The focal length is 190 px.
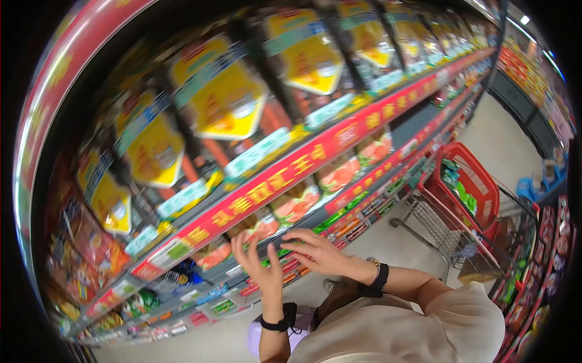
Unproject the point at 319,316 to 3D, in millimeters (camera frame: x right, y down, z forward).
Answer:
(62, 392, 434)

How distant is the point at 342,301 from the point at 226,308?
688 mm

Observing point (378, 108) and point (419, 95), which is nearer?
point (378, 108)

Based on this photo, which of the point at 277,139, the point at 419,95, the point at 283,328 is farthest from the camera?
the point at 283,328

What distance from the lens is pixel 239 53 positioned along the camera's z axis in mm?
160

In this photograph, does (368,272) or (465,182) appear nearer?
(368,272)

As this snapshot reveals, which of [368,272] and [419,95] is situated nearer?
[419,95]

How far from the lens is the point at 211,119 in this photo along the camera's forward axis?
176mm

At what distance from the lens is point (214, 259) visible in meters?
0.393

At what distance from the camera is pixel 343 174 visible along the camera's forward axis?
44.2 cm

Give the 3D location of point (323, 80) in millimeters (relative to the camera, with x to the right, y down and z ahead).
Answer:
(33, -126, 208)

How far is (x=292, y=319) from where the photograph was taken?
376 mm

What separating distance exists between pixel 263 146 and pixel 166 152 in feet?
0.387

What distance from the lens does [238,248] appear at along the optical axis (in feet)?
1.183

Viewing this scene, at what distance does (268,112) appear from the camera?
0.201 metres

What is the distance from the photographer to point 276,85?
19.6 cm

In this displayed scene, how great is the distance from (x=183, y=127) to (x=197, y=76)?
6.0cm

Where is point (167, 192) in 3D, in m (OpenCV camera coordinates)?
(-0.163, 0.014, 0.193)

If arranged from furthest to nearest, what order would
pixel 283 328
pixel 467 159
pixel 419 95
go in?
pixel 467 159 > pixel 283 328 > pixel 419 95

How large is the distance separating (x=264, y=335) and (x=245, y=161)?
39.7 centimetres

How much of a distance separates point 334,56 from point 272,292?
0.433m

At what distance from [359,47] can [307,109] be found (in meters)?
0.129

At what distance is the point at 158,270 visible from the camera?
21.5 cm
